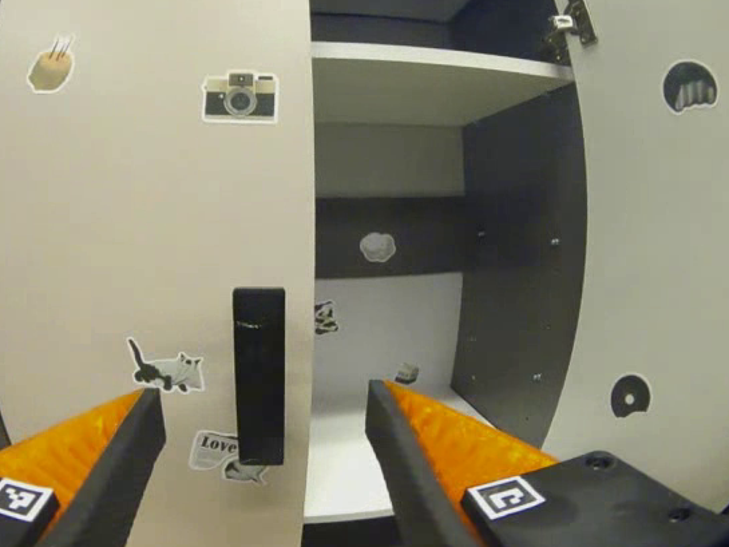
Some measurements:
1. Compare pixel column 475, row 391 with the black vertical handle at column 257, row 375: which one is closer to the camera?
the black vertical handle at column 257, row 375
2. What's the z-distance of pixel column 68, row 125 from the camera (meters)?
roughly 0.219 m
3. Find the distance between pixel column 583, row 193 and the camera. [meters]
roughly 0.351 m
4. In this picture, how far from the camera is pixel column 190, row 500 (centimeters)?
roughly 29.9 cm
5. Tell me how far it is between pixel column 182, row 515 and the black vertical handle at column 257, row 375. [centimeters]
roughly 20.9 cm
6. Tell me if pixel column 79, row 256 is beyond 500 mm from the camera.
no
